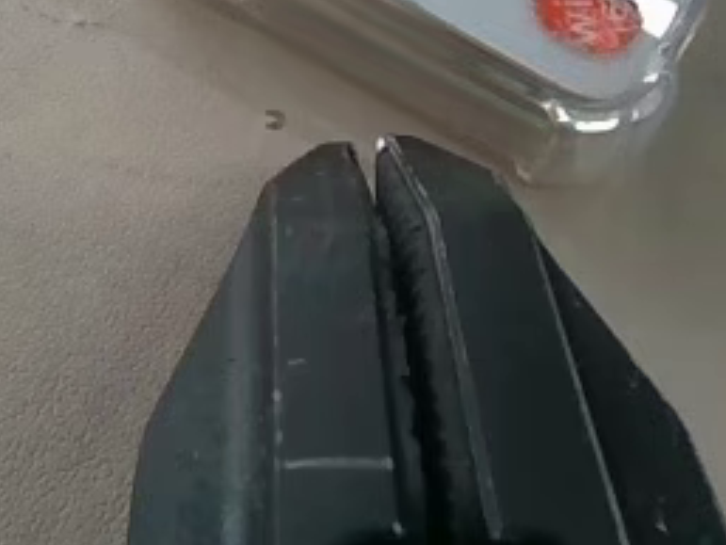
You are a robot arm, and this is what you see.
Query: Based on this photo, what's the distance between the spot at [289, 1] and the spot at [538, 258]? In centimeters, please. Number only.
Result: 4.8
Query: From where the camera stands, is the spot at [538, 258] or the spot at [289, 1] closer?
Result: spot at [538, 258]
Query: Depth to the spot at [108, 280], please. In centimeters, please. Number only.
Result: 9.8
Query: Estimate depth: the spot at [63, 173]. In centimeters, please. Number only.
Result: 10.1
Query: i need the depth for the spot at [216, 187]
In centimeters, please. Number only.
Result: 10.5
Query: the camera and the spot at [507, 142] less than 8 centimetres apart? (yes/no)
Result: no
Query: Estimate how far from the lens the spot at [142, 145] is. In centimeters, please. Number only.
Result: 10.4
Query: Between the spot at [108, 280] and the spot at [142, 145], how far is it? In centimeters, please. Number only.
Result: 1.5
